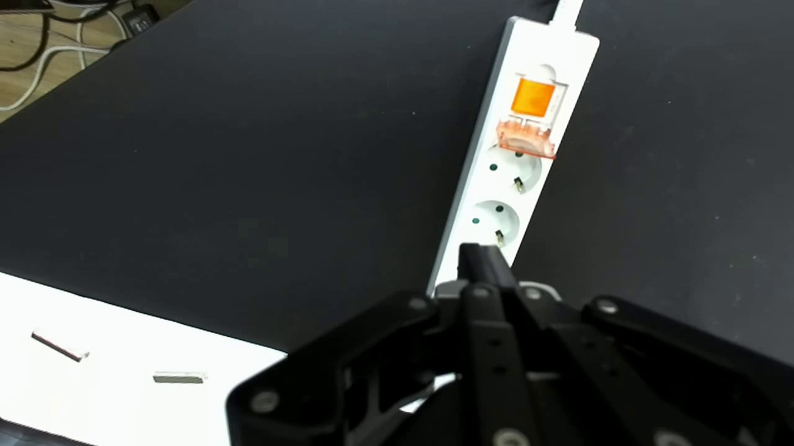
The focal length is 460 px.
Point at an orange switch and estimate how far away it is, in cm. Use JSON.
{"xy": [534, 96], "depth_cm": 27.3}
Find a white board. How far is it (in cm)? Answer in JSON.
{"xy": [111, 396], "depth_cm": 47.2}
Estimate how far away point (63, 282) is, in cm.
42.1
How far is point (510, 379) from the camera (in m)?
0.085
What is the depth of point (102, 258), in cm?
40.4
